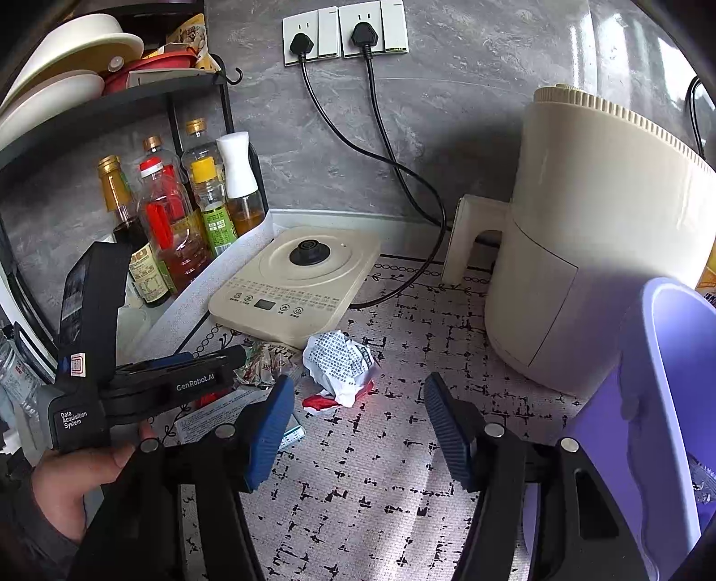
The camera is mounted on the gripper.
The crumpled white wrapper at (x=340, y=362): how wide (m)?
Roughly 0.059 meters.
Measure how far the patterned tabletop at (x=381, y=469) and the crumpled white wrapper at (x=340, y=362) are from each other. Measure in m.
Roughly 0.092 meters.
